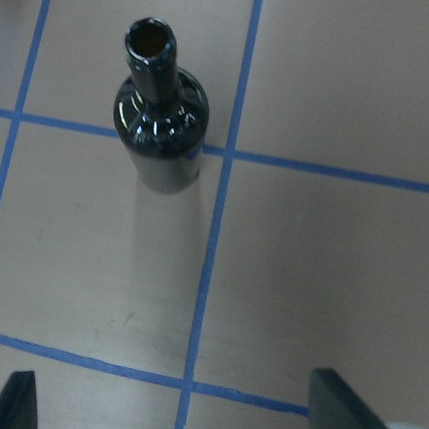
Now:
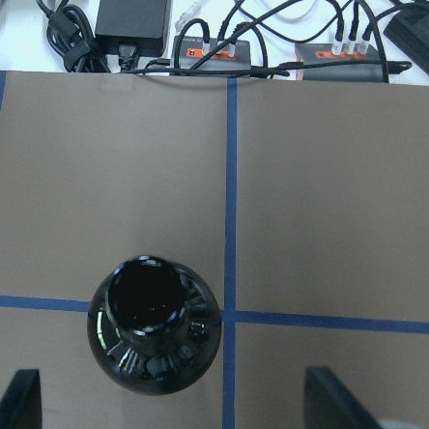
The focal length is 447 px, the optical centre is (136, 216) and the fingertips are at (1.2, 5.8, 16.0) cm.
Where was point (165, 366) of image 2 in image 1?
[164, 137]
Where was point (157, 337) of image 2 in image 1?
[154, 76]
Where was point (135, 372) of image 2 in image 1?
[146, 140]
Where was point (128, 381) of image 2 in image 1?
[141, 148]
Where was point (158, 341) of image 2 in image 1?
[156, 84]
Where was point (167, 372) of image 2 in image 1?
[166, 142]
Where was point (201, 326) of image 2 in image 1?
[192, 117]
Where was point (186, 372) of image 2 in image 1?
[177, 144]
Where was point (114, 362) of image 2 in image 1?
[133, 136]
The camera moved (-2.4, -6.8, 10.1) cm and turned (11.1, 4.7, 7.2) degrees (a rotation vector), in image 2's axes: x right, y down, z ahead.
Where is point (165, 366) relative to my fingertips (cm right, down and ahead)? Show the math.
Same point in image 1: (164, 137)
Lens distortion: small
Corrected for the turn = (164, 137) rotated by (-11.1, -4.7, -7.2) degrees = (123, 224)
Shift in y = 224 - 366 = -142 px
Pixels from centre = 224 - 216 = 8 px
Depth = (focal length × move down - pixels from centre × move ahead) / shift = (447 × (-6.8) - 8 × 10.1) / (-142) = (-3039.6 - 80.8) / (-142) = -3120.4 / (-142) = 22.0 cm
Right of the camera = (x - centre x) × depth / focal length = (165 - 136) × 22.0 / 447 = 1.4 cm
Down from the camera = (y - centre y) × depth / focal length = (366 - 216) × 22.0 / 447 = 7.4 cm
From the fingertips = (right, down, depth) - fingertips = (1.4, 7.4, 22.0) - (1.2, 5.8, 16.0) = (0.2, 1.6, 6.0) cm
Between the fingers? no
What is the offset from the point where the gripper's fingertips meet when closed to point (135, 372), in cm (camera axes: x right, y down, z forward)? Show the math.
Same point in image 1: (146, 140)
Lens distortion: small
Corrected for the turn = (146, 140) rotated by (-11.1, -4.7, -7.2) degrees = (105, 229)
Shift in y = 229 - 372 = -143 px
Pixels from centre = 229 - 216 = 13 px
Depth = (focal length × move down - pixels from centre × move ahead) / shift = (447 × (-6.8) - 13 × 10.1) / (-143) = (-3039.6 - 131.3) / (-143) = -3170.9 / (-143) = 22.2 cm
Right of the camera = (x - centre x) × depth / focal length = (135 - 136) × 22.2 / 447 = 0.0 cm
Down from the camera = (y - centre y) × depth / focal length = (372 - 216) × 22.2 / 447 = 7.7 cm
From the fingertips = (right, down, depth) - fingertips = (0.0, 7.7, 22.2) - (1.2, 5.8, 16.0) = (-1.2, 1.9, 6.2) cm
Between the fingers? no
